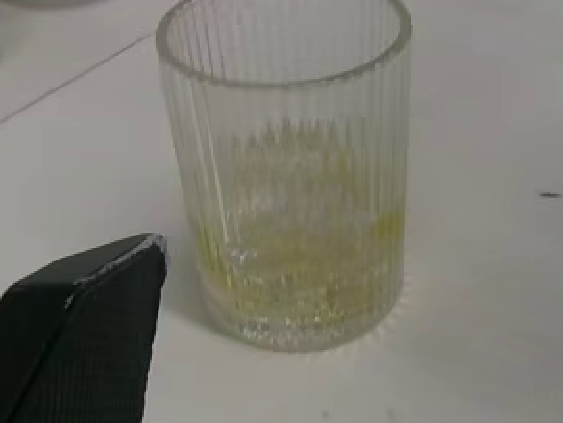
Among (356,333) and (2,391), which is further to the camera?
(356,333)

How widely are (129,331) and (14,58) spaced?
343mm

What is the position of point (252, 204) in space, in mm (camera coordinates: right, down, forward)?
(-8, -2, 216)

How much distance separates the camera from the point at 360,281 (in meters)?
0.228

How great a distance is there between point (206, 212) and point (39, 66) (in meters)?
0.207

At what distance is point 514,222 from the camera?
0.274 meters

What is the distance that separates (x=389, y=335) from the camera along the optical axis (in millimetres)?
241

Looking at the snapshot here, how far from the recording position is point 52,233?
0.954 feet

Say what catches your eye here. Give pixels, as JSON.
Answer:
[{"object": "glass", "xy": [283, 160]}]

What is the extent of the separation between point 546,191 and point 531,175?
0.011 m

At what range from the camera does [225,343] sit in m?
0.245

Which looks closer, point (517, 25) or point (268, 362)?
point (268, 362)

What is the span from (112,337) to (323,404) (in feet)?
0.494

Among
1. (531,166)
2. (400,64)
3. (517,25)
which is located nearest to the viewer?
(400,64)

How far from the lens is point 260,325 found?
238mm

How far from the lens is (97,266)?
0.083 meters

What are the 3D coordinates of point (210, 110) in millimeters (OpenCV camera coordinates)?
(-18, -26, 199)

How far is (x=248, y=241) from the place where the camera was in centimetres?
22.3
